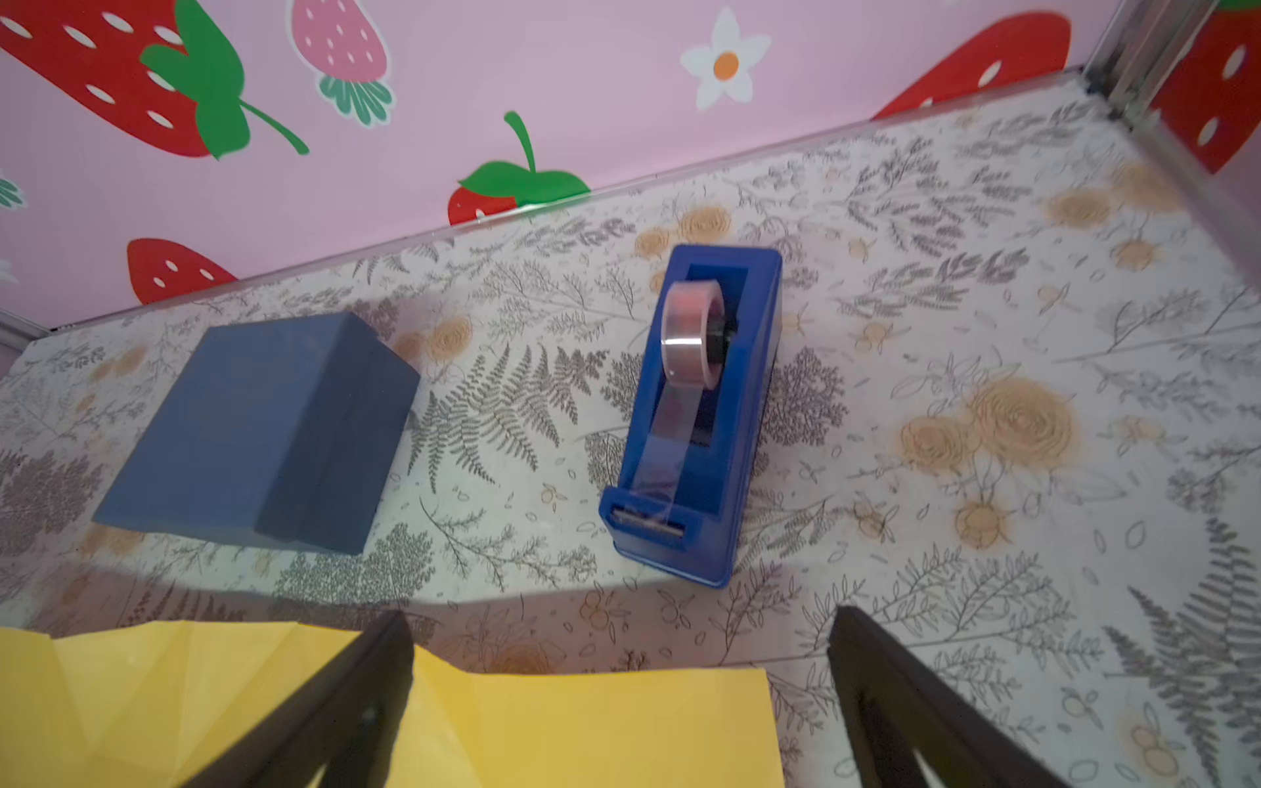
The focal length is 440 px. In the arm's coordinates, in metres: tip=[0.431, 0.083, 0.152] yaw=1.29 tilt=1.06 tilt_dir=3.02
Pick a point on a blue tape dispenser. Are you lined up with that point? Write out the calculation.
Blue tape dispenser: at (672, 510)
Where the gripper would land if lowered vertically: (703, 668)
Error right in the image ~ -0.001 m
Error up in the image ~ 0.049 m
Image right, in the arm's axes = (cos(yaw), sin(yaw)) = (cos(1.29), sin(1.29)) = (0.277, 0.961)
Image up, in the arm's axes = (-sin(yaw), cos(yaw)) = (-0.961, 0.277)
Move = error right * image right + error up * image up = -0.001 * (0.277, 0.961) + 0.049 * (-0.961, 0.277) = (-0.047, 0.013) m
Target = tip + move = (0.431, 0.083) + (-0.047, 0.013) = (0.384, 0.096) m
Distance to move = sqrt((-0.047)**2 + 0.013**2) = 0.049 m
Lined up (within 0.02 m)? 0.049 >= 0.02, so no
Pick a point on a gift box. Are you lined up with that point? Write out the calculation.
Gift box: at (260, 461)
Where the gripper would land if lowered vertically: (703, 668)
Error right in the image ~ -0.225 m
Error up in the image ~ 0.088 m
Image right, in the arm's axes = (cos(yaw), sin(yaw)) = (cos(1.29), sin(1.29)) = (0.277, 0.961)
Image up, in the arm's axes = (-sin(yaw), cos(yaw)) = (-0.961, 0.277)
Move = error right * image right + error up * image up = -0.225 * (0.277, 0.961) + 0.088 * (-0.961, 0.277) = (-0.147, -0.192) m
Target = tip + move = (0.431, 0.083) + (-0.147, -0.192) = (0.284, -0.109) m
Distance to move = sqrt((-0.147)**2 + (-0.192)**2) = 0.242 m
Lined up (within 0.02 m)? 0.242 >= 0.02, so no
